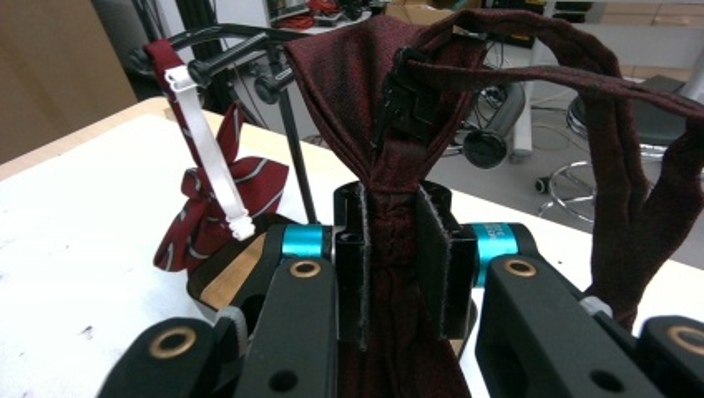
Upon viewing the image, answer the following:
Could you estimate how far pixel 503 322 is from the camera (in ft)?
0.21

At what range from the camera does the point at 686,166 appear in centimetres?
7.9

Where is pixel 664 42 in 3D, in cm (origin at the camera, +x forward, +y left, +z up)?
(134.1, -117.0, 58.4)

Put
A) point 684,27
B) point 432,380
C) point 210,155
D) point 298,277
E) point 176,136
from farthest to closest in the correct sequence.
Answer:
point 684,27 > point 176,136 > point 210,155 > point 432,380 > point 298,277

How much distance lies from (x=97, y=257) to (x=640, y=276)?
15.64 inches

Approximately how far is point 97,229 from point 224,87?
109.1 centimetres

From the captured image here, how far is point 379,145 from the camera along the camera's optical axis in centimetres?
9.6

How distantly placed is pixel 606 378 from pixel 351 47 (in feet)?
0.29

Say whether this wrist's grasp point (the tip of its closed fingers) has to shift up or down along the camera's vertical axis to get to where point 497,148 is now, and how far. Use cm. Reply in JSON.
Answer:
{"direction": "up", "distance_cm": 2.1}

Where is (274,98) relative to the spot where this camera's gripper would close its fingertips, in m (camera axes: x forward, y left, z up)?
(0.039, 0.041, 0.049)

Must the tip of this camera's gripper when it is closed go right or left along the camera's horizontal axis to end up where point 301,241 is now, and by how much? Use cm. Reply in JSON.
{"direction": "left", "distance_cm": 2.0}

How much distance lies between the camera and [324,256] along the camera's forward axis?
0.08 meters

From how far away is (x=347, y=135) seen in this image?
9.9 cm

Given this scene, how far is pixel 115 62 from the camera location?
65.78 inches

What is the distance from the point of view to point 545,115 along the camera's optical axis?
1757mm

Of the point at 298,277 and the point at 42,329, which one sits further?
the point at 42,329

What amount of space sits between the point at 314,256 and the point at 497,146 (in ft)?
0.19

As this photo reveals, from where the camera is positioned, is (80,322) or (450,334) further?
(80,322)

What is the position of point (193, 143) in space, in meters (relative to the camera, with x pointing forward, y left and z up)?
(0.221, 0.097, 0.034)

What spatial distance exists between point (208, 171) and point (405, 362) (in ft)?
0.61

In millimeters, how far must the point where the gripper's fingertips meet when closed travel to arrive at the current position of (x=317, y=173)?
307

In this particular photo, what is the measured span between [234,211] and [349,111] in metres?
0.17

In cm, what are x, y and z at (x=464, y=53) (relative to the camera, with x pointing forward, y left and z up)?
(9.3, -2.9, 3.8)

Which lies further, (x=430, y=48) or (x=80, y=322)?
(x=80, y=322)

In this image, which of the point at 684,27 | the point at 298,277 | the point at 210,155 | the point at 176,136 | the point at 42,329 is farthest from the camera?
the point at 684,27

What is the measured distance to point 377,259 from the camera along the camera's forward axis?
0.314ft

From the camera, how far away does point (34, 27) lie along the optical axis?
4.613ft
